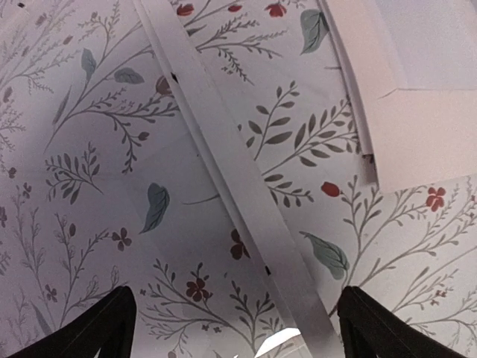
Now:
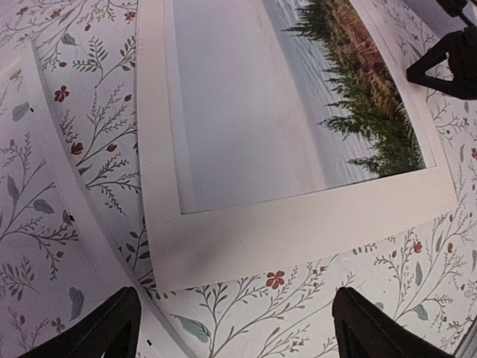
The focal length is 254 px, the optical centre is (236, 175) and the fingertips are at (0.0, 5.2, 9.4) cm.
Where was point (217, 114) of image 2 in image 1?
out of view
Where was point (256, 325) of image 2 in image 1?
[405, 260]
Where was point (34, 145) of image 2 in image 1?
[125, 12]
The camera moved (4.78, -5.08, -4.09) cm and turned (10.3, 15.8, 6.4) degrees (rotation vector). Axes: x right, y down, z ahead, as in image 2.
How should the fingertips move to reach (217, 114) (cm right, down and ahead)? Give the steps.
Same point in image 1: out of view, so can't triangulate
Estimated depth ≈ 19.2 cm
Right of the camera = (x - centre x) × depth / focal length = (217 - 236) × 19.2 / 254 = -1.4 cm
Down from the camera = (y - centre y) × depth / focal length = (114 - 175) × 19.2 / 254 = -4.6 cm
From the fingertips = (right, down, depth) - fingertips = (-1.4, -4.6, 19.2) - (0.0, 5.2, 9.4) = (-1.4, -9.8, 9.8) cm
Between the fingers? no
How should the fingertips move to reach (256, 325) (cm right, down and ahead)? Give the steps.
Same point in image 1: (405, 260)
Lens distortion: too large to triangulate
Estimated depth ≈ 15.9 cm
Right of the camera ≈ 1.5 cm
Down from the camera ≈ 10.7 cm
From the fingertips = (right, down, depth) - fingertips = (1.5, 10.7, 15.9) - (0.0, 5.2, 9.4) = (1.5, 5.5, 6.5) cm
Between the fingers? no
